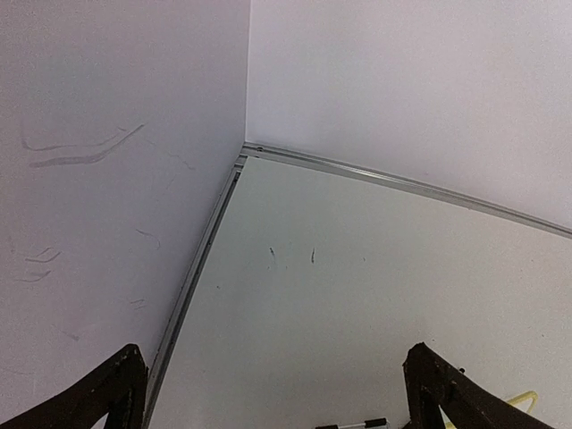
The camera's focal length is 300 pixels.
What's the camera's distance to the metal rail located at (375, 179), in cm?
Somewhere near 59.6 cm.
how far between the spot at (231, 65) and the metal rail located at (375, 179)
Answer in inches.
It comes to 14.0 in.
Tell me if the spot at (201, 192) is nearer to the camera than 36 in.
Yes.
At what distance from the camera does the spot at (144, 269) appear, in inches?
Roughly 11.6 in from the viewpoint.
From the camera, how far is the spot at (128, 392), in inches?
That's 3.1 in.
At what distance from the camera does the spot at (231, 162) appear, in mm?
I'd estimate 557 mm.
